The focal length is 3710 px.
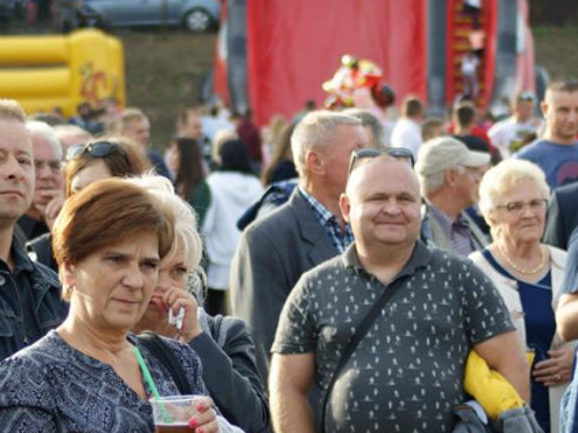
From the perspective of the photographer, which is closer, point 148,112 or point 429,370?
point 429,370

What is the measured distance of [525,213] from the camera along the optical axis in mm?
13973

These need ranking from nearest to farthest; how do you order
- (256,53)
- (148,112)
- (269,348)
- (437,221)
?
(269,348)
(437,221)
(256,53)
(148,112)

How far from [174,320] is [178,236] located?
0.94 feet

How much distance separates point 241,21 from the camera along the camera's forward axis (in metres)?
48.1

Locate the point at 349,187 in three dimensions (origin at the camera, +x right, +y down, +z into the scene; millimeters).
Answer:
(181, -86, 11183)

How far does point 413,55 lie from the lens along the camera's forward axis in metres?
49.2

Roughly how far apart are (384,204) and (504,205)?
126 inches

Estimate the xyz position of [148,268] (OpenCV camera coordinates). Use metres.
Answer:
(-0.32, 0.12, 8.39)

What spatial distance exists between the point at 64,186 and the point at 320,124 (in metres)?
1.33

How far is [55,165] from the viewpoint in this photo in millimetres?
12545

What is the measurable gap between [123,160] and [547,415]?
2.90 meters

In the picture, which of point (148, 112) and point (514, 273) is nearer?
point (514, 273)

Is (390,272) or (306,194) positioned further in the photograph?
(306,194)

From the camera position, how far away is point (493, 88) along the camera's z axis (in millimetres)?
46013

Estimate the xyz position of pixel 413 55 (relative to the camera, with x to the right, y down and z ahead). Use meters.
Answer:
(1.64, -2.13, 49.22)

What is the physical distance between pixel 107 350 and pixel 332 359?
266 cm

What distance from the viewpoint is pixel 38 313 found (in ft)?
32.5

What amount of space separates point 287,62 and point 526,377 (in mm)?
38085

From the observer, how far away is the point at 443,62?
155 feet

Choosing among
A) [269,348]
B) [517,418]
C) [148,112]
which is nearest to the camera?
[517,418]

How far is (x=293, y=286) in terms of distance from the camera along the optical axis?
42.5 feet

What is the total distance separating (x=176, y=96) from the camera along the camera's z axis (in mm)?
70618
